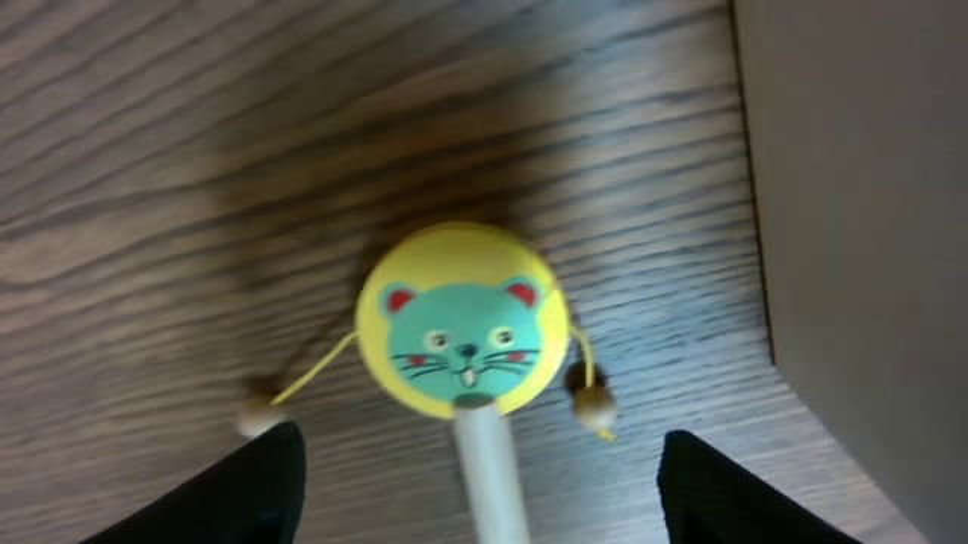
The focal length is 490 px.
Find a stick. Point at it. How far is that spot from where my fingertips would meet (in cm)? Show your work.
Where the fingertips would meet: pixel (480, 447), depth ≈ 9.5 cm
Stick: pixel (492, 476), depth ≈ 12.8 cm
Forward = object depth - fingertip depth = 12.8 - 9.5 = 3.3 cm
Right of the fingertips ≈ 0.3 cm
Down from the fingertips ≈ 1.9 cm
Distance = √(forward² + right² + down²) = √(3.3² + 0.3² + 1.9²) = 3.8 cm
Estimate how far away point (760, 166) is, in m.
0.10
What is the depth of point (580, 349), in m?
0.13
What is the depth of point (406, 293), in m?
0.11
